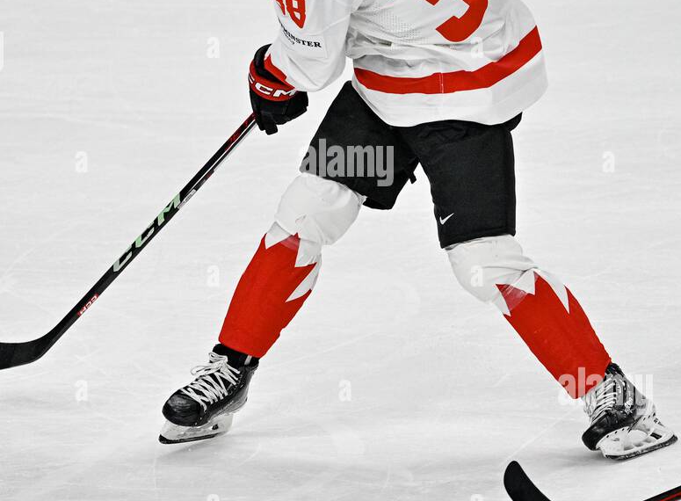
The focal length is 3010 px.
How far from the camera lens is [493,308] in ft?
21.8

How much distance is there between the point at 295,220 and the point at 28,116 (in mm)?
3280

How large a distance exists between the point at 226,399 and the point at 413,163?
560 millimetres

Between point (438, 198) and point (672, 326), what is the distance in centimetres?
122

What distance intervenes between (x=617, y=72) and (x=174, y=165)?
176cm

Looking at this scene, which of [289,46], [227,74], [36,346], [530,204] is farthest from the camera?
[227,74]

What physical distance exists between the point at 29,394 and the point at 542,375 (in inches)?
40.4

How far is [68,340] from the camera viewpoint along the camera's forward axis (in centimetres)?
635

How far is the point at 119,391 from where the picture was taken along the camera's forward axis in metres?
5.94

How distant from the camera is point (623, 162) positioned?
7.98 m

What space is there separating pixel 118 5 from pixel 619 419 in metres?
5.29

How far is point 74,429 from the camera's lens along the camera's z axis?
566cm

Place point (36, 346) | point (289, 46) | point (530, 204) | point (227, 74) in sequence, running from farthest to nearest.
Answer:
1. point (227, 74)
2. point (530, 204)
3. point (36, 346)
4. point (289, 46)

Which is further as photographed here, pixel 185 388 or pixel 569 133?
pixel 569 133

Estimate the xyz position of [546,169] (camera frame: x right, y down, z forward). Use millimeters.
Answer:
(546, -215, 7958)

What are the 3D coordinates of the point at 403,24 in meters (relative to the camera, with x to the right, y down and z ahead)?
(0.11, -0.38, 5.07)

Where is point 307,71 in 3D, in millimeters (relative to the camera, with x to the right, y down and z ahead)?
(-57, -305, 5125)

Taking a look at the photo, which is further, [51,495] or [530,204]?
[530,204]

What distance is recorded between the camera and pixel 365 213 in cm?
754

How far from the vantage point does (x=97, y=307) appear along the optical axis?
662cm

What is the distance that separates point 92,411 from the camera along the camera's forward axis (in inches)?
228

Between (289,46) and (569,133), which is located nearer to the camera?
(289,46)

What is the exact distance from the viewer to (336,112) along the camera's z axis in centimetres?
551
